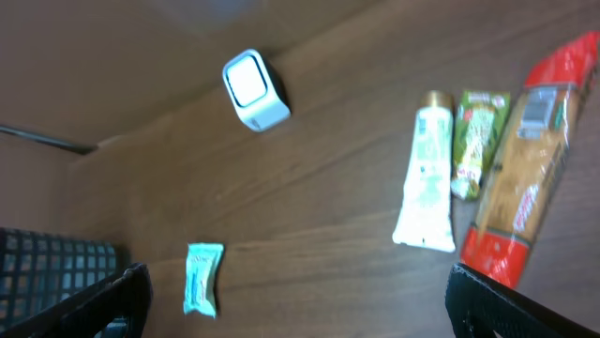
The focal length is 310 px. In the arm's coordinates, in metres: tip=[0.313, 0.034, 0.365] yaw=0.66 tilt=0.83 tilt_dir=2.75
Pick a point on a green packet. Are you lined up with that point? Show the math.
Green packet: pixel (482, 113)
Going straight down, the gripper lands at: (427, 257)
Error right in the picture ≈ 0.086 m
Error up in the picture ≈ 0.175 m
Picture right, in the arm's axes = (cos(yaw), sin(yaw)) = (cos(0.66), sin(0.66)) = (0.790, 0.613)
Picture up, in the arm's axes = (-sin(yaw), cos(yaw)) = (-0.613, 0.790)
Move = error right × picture right + error up × picture up = 0.086 × (0.790, 0.613) + 0.175 × (-0.613, 0.790) = (-0.039, 0.191) m
New position = tip + move = (0.313, 0.034) + (-0.039, 0.191) = (0.274, 0.225) m
Length of the move = √((-0.039)² + 0.191²) = 0.195 m
Lined up (within 0.02 m)? 0.195 ≥ 0.02, so no
